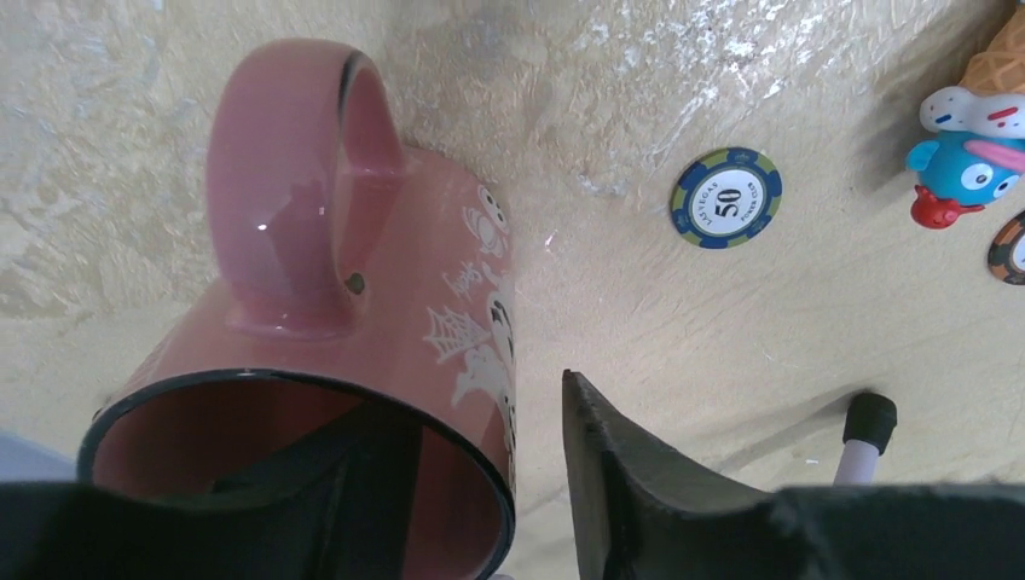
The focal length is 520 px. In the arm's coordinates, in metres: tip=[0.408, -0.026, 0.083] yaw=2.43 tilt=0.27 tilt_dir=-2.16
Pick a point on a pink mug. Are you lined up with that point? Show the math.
Pink mug: at (363, 302)
Spot straight below the gripper: (492, 379)
Offset right in the image ≈ -0.022 m
Offset up in the image ≈ 0.045 m
Image right, in the arm's axes = (cos(yaw), sin(yaw)) = (cos(2.43), sin(2.43)) = (-0.757, 0.653)
Image up, in the arm's axes = (-sin(yaw), cos(yaw)) = (-0.653, -0.757)
Move = offset right × image right + offset up × image up = -0.022 × (-0.757, 0.653) + 0.045 × (-0.653, -0.757) = (-0.013, -0.048) m
New position = tip + move = (0.408, -0.026) + (-0.013, -0.048) = (0.395, -0.074) m
Length of the move = √((-0.013)² + (-0.048)²) = 0.050 m
Lined up (within 0.02 m)? 0.050 ≥ 0.02, so no
